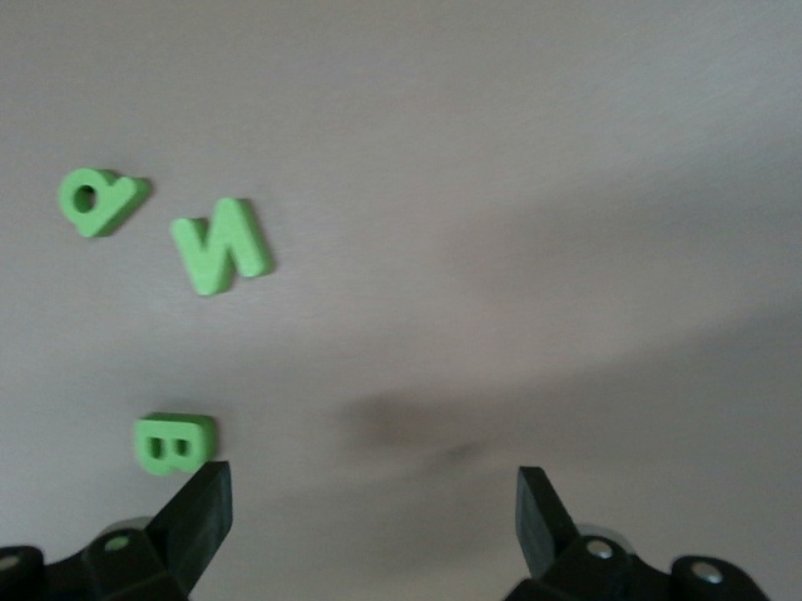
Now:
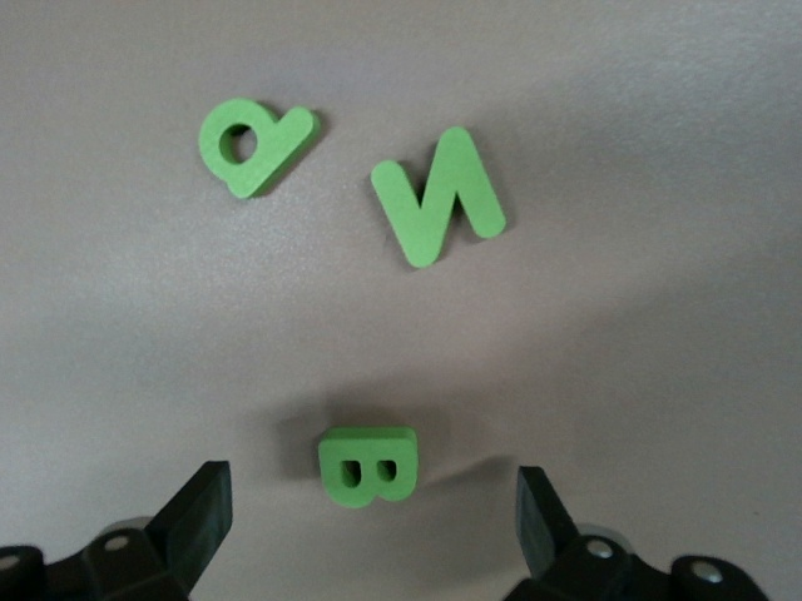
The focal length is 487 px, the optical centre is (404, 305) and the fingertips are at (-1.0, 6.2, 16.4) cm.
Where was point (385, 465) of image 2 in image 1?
[181, 444]
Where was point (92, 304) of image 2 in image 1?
out of view
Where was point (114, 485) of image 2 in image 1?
out of view
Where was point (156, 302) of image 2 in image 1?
[21, 309]
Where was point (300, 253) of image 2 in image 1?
[125, 279]
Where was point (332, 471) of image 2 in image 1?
[142, 445]
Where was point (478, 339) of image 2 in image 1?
[247, 352]
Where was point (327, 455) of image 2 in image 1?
[138, 431]
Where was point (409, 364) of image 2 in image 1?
[200, 367]
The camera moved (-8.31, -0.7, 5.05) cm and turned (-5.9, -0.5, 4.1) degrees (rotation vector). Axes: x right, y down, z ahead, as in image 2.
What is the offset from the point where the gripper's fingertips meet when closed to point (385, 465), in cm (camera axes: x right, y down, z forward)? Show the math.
In image 1: (181, 444)
Lens distortion: small
With the camera's turn undone = (181, 444) rotated by (5.9, 0.5, -4.1) degrees = (200, 406)
Disparity in x = 200 - 385 = -185 px
Pixels from centre = 200 - 404 = -204 px
Depth = (focal length * move right - pixels from centre * move ahead) / disparity = (487 * (-8.31) - (-204) * 5.05) / (-185) = (-4046.97 - (-1030.2)) / (-185) = -3016.77 / (-185) = 16.3 cm
Right of the camera = (x - centre x) * depth / focal length = (385 - 404) * 16.3 / 487 = -0.6 cm
Down from the camera = (y - centre y) * depth / focal length = (465 - 305) * 16.3 / 487 = 5.4 cm
From the fingertips = (right, down, depth) - fingertips = (-0.6, 5.4, 16.3) - (-1.0, 6.2, 16.4) = (0.4, -0.8, -0.1) cm
Between the fingers? yes
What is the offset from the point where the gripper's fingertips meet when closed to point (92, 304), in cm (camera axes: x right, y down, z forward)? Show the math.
In image 1: out of view, so can't triangulate
Depth ≈ 16.1 cm
Right of the camera ≈ -10.5 cm
Down from the camera ≈ 0.0 cm
From the fingertips = (right, down, depth) - fingertips = (-10.5, 0.0, 16.1) - (-1.0, 6.2, 16.4) = (-9.5, -6.2, -0.3) cm
Between the fingers? no
